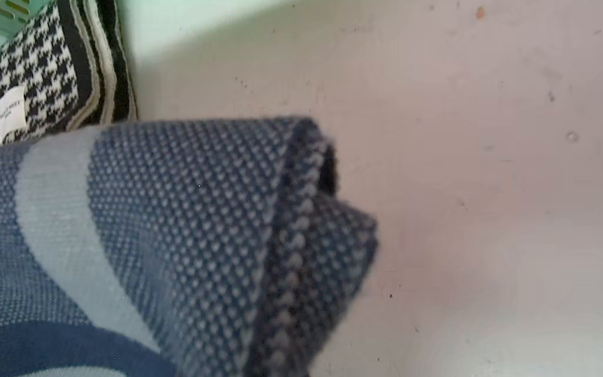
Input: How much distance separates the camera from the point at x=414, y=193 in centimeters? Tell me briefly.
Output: About 24.5 cm.
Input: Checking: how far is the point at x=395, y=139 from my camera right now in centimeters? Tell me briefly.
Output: The point at x=395, y=139 sits about 25.2 cm away.
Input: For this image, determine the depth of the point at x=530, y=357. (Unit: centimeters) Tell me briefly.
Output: Maybe 22.1 cm.
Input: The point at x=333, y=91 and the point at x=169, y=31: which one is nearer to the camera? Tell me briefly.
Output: The closer one is the point at x=333, y=91.
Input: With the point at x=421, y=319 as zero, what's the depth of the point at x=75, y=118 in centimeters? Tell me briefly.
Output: Depth difference is 4.4 cm.
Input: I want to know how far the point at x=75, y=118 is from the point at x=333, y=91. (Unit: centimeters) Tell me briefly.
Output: Just about 19.9 cm.
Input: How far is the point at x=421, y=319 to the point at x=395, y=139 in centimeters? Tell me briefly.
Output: They're about 9.6 cm apart.
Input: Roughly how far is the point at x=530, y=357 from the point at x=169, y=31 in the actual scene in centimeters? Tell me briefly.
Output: Straight line: 32.7 cm.
